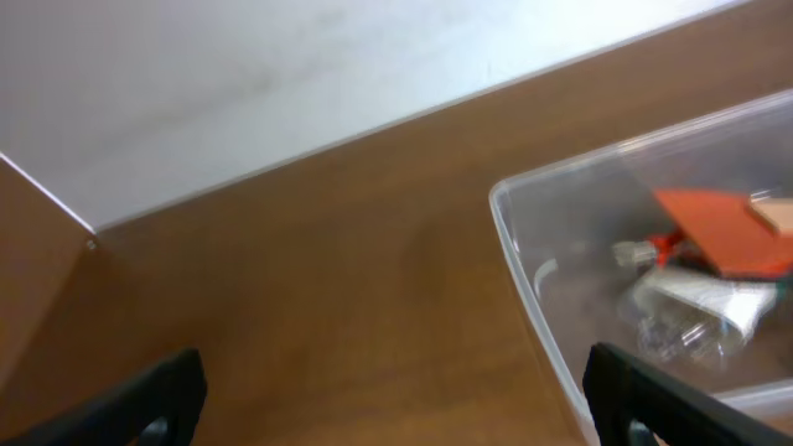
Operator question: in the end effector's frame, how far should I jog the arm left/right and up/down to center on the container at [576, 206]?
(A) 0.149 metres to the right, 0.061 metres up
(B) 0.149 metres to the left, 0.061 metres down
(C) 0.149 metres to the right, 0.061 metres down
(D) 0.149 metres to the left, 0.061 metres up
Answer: (C) 0.149 metres to the right, 0.061 metres down
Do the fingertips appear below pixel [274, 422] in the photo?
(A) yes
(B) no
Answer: (B) no
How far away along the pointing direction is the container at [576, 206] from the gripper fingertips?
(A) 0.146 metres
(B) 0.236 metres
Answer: (B) 0.236 metres
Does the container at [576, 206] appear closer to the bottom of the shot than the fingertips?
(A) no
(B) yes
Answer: (A) no
